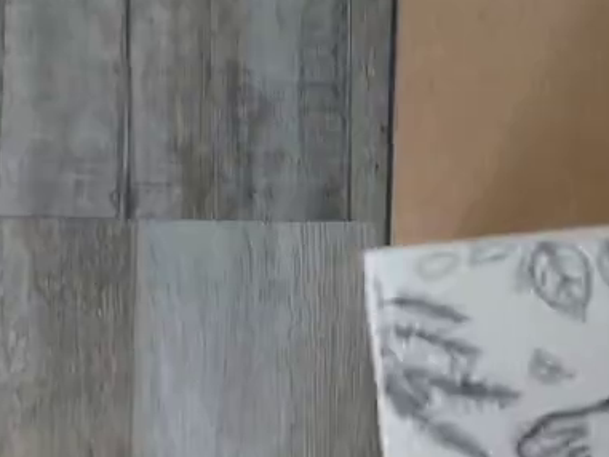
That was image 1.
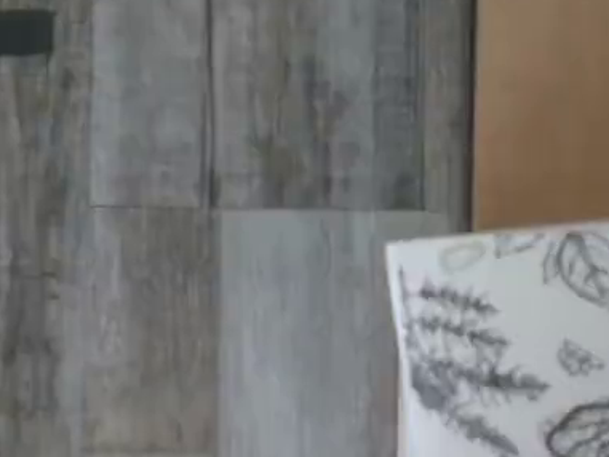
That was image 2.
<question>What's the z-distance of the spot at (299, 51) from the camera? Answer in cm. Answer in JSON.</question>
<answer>{"estimate_cm": 39.0}</answer>
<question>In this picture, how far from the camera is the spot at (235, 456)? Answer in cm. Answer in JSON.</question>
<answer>{"estimate_cm": 38.7}</answer>
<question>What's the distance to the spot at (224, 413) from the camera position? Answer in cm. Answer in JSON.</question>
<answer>{"estimate_cm": 38.8}</answer>
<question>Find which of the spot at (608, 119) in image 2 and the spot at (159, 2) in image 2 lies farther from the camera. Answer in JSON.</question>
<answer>{"estimate": "spot at (159, 2) in image 2"}</answer>
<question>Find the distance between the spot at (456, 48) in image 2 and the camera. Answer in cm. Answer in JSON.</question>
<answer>{"estimate_cm": 38.2}</answer>
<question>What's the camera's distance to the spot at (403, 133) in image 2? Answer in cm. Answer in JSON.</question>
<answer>{"estimate_cm": 38.4}</answer>
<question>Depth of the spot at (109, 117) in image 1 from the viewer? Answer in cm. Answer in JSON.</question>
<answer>{"estimate_cm": 38.1}</answer>
